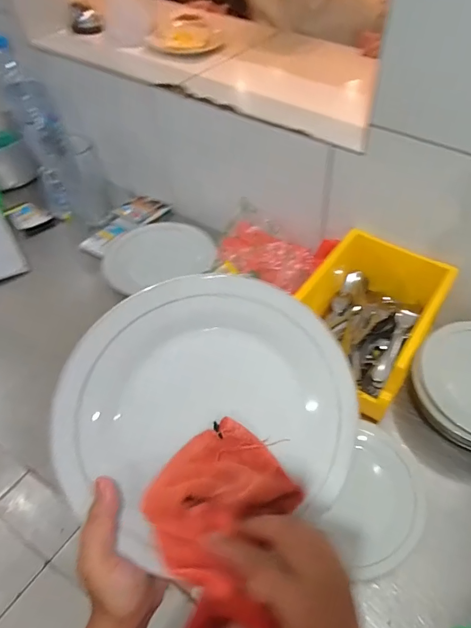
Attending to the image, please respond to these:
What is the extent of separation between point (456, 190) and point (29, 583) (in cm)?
163.9

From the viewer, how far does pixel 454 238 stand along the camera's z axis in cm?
64.6

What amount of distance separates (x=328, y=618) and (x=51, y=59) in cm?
113.4

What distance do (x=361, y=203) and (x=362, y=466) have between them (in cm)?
44.0

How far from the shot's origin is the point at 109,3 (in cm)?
100.1

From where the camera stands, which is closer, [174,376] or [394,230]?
[174,376]

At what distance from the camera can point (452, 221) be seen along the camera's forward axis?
25.02 inches

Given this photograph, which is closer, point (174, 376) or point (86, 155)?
point (174, 376)

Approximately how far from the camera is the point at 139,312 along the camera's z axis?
313 mm

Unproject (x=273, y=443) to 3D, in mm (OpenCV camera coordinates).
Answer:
(33, 107, 331)

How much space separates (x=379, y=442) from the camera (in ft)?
1.931

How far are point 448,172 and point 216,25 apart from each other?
68.6cm

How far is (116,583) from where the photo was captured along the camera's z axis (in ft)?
0.904

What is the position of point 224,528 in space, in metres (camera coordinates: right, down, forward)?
(-0.006, 0.148, 0.275)

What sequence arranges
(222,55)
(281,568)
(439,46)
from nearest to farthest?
(281,568)
(439,46)
(222,55)

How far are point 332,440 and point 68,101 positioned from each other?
3.321ft

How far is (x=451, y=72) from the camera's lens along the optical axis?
55.3cm

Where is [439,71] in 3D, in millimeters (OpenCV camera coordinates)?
(280, -325, 558)

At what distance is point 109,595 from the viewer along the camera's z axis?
0.273m

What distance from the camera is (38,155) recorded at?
3.291 feet

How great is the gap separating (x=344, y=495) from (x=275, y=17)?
3.961 ft

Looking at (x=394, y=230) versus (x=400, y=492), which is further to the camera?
(x=394, y=230)

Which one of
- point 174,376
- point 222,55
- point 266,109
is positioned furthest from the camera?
point 222,55
